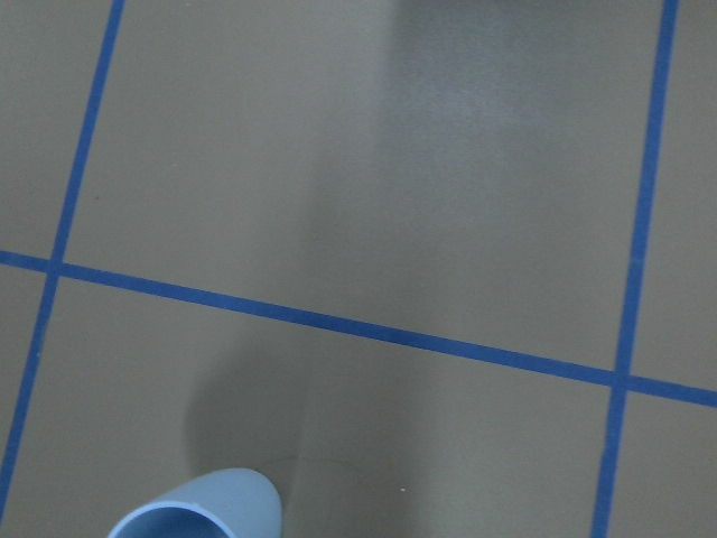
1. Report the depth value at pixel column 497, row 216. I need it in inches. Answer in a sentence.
The camera sees pixel column 497, row 216 at a depth of 13.8 inches.
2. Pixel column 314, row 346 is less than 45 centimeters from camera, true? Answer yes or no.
yes
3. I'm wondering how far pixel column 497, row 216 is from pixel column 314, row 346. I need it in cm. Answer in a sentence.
Taking depth into account, pixel column 314, row 346 and pixel column 497, row 216 are 15.4 centimeters apart.
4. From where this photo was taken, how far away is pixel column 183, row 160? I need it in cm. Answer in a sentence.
The distance between the lens and pixel column 183, row 160 is 37.6 centimeters.
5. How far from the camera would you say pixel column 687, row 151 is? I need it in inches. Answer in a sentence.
Relative to the camera, pixel column 687, row 151 sits at a depth of 13.5 inches.
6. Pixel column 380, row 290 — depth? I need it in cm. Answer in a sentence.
The z-distance from the camera to pixel column 380, row 290 is 35.5 centimeters.
